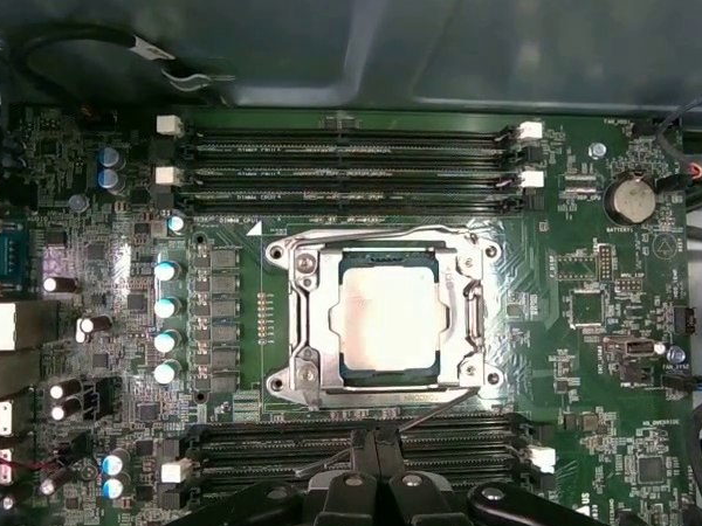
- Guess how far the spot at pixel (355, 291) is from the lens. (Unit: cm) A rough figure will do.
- 19 cm.
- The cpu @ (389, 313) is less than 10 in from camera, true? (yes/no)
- Yes.
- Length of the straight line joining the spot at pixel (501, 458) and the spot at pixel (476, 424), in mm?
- 18 mm.
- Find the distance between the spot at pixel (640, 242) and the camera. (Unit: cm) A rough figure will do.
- 22 cm.
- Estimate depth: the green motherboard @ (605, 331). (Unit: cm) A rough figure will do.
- 21 cm.
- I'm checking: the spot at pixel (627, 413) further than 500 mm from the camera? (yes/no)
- No.
